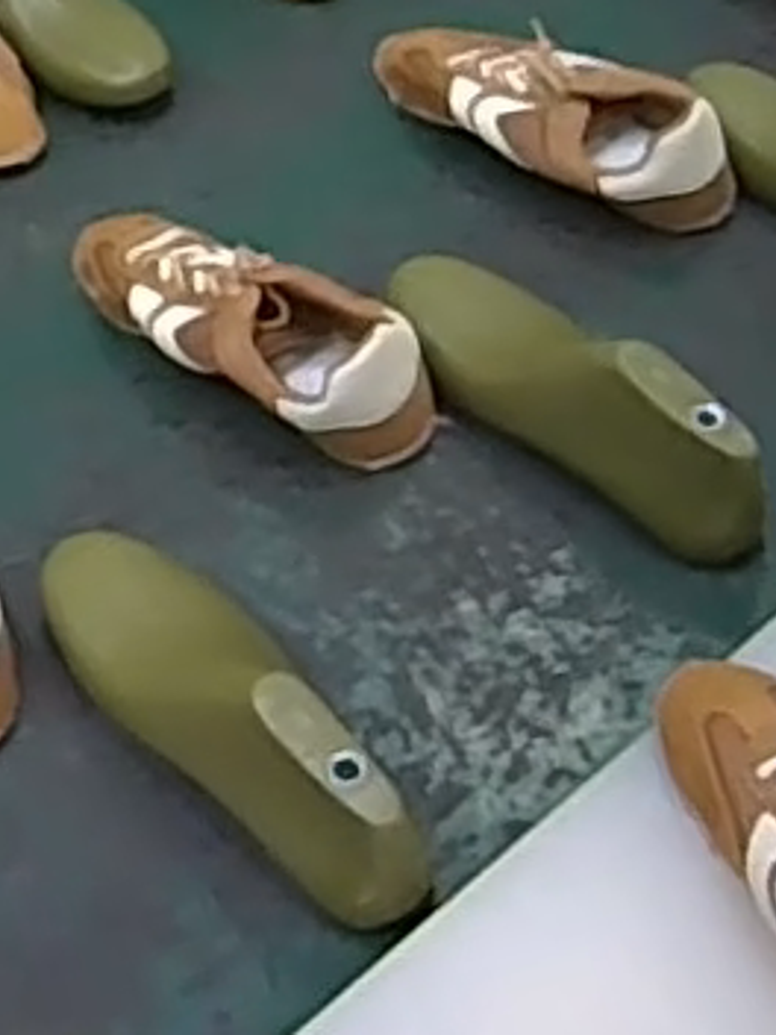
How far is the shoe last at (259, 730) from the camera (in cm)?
80.1
